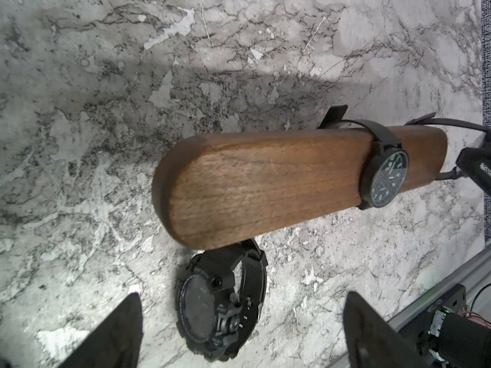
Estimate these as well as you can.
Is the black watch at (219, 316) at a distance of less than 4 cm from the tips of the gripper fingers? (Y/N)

N

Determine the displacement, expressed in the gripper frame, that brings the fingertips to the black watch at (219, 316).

left: 1.1 cm, down: 6.0 cm, forward: 3.5 cm

